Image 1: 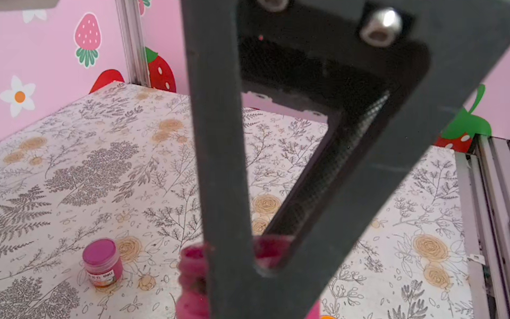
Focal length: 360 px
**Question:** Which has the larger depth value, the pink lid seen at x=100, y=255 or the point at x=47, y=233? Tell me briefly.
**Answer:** The point at x=47, y=233 is the more distant one.

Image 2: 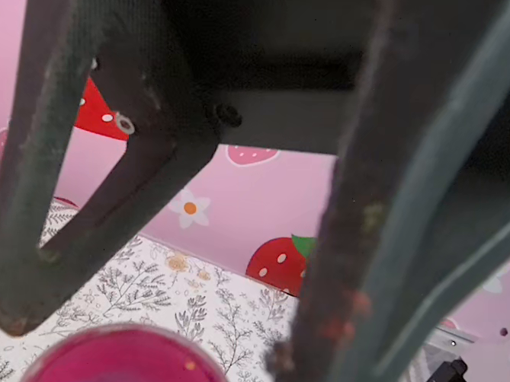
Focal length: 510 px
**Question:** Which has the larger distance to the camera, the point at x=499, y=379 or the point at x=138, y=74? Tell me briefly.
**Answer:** Looks like the point at x=499, y=379.

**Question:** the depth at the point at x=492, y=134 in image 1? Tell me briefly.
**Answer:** Looks like 59.0 cm.

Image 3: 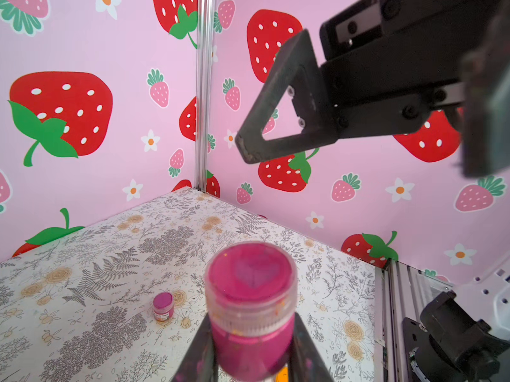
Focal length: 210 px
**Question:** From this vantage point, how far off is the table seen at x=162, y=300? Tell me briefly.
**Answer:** 36.8 cm or so.

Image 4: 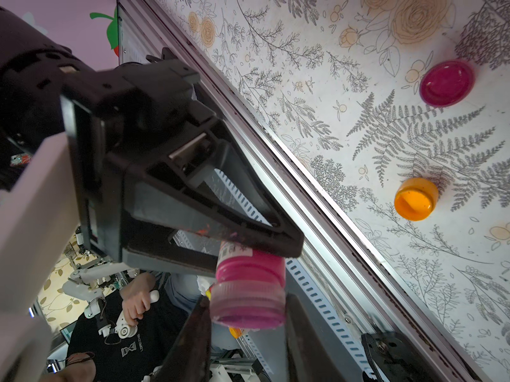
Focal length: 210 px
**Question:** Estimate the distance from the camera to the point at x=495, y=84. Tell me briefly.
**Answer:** The camera is 17.6 cm from the point at x=495, y=84.

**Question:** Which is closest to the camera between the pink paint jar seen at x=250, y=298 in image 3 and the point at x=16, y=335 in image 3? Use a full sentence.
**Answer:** The pink paint jar seen at x=250, y=298 in image 3 sits closer.

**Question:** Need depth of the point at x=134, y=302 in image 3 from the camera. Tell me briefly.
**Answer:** Maybe 39.1 cm.

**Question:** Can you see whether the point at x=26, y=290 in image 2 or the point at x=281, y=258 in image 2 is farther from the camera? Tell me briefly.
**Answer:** The point at x=281, y=258 in image 2, I'd say.

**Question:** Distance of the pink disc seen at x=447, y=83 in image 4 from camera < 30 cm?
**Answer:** yes

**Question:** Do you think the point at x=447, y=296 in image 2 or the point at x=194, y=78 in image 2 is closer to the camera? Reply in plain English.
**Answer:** The point at x=447, y=296 in image 2, by the look of it.

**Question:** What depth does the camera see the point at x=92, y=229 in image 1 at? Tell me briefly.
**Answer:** I'd estimate 42.8 cm.

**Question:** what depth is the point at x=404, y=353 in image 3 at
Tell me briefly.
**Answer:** Depth: 36.8 cm.

